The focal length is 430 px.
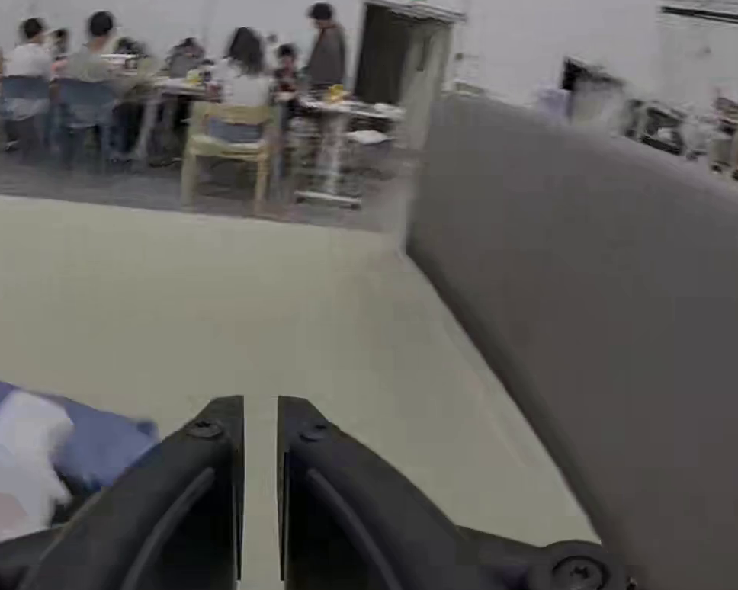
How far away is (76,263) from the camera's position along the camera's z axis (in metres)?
0.862

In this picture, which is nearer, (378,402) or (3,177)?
(378,402)

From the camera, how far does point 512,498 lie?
24.49 inches

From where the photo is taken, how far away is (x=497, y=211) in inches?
37.15

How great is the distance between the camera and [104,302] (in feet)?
2.537

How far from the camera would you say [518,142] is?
0.862m

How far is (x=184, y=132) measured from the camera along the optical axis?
4.086 meters

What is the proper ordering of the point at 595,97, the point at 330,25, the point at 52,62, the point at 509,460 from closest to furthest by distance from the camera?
the point at 509,460, the point at 52,62, the point at 330,25, the point at 595,97

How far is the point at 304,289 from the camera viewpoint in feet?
3.395

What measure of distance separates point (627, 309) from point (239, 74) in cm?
263.2

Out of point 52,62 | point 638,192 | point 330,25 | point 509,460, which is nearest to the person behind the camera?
point 638,192

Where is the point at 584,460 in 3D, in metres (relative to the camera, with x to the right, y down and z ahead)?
(0.357, 0.270, 0.637)

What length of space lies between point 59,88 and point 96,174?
2.649 ft

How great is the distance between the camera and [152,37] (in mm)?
4476

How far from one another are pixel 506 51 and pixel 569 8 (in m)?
1.631

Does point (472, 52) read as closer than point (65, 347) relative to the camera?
No

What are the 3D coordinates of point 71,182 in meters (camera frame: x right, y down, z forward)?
(-2.193, -0.797, 2.614)

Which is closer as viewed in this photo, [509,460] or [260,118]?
[509,460]

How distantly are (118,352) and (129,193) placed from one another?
98.47 inches

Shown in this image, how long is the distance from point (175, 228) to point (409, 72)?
6.477 metres

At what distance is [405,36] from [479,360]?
6572mm

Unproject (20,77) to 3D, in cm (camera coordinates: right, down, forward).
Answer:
(-251.3, -156.8, 217.4)

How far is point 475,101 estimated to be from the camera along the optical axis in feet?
3.393
